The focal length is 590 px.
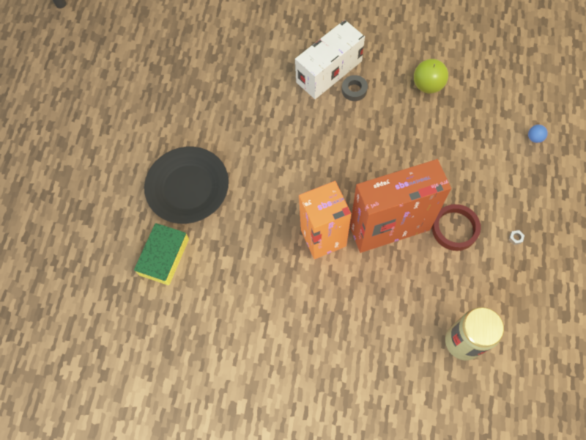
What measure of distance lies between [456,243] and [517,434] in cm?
37.9

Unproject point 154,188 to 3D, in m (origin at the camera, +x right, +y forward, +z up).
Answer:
(-0.305, 1.304, 0.068)

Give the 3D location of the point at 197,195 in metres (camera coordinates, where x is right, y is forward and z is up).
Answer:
(-0.210, 1.303, 0.054)

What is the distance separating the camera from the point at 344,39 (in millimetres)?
1333

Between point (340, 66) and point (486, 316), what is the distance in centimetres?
65.0

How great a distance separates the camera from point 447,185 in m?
1.059

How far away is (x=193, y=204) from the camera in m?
1.295

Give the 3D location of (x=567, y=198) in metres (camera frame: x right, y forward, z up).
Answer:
(0.589, 1.275, 0.046)

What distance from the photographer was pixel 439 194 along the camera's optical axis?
1.067m

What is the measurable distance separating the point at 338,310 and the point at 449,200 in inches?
13.46

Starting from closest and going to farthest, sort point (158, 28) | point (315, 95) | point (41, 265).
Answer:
point (41, 265) < point (315, 95) < point (158, 28)

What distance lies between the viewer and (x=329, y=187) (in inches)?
43.23

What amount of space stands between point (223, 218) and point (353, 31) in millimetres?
515

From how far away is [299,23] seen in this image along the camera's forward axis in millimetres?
1467

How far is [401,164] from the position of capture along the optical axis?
1.317m

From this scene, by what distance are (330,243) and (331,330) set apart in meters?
0.173

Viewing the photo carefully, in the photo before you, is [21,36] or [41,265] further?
[21,36]

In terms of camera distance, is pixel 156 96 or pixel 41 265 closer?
pixel 41 265

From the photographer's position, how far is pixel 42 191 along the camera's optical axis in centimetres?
132.4

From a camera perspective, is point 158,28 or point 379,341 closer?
point 379,341

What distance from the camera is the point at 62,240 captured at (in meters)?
1.281

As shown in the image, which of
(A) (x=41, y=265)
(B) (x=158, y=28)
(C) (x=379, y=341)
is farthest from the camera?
(B) (x=158, y=28)

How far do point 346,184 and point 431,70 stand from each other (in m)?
0.318
